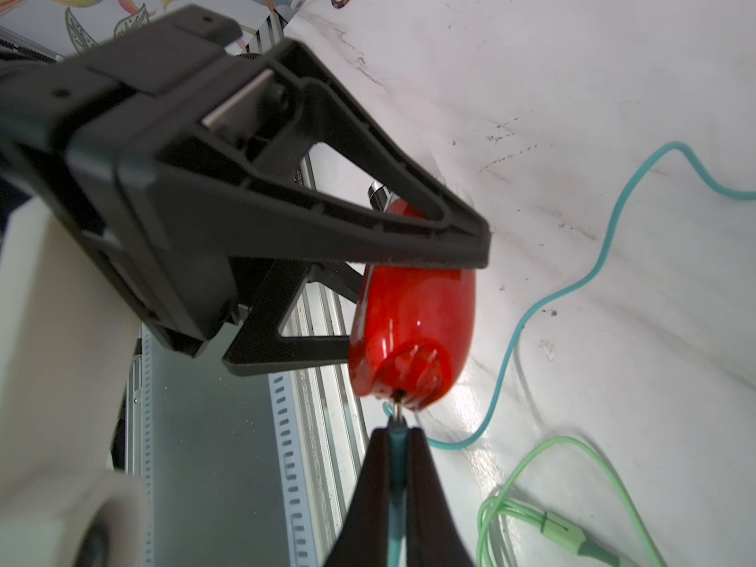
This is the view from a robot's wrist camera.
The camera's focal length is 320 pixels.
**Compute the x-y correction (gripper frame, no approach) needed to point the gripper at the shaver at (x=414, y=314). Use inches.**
right by 0.2; up by 1.5

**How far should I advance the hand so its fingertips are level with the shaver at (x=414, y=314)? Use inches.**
0.5

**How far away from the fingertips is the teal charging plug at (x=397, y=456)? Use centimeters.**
1.2

